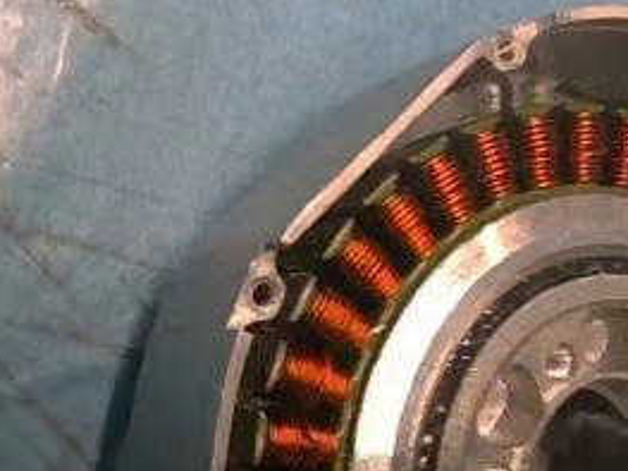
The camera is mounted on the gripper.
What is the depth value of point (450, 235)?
~10.5 cm
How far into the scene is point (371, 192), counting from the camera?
~10.1 cm
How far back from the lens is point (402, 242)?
~10.0 cm
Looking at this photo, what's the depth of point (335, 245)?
~9.8 cm
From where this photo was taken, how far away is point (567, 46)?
~12.0 cm
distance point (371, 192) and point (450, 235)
~1.0 cm
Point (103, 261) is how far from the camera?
~11.3 cm
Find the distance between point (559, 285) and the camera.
~11.0 cm
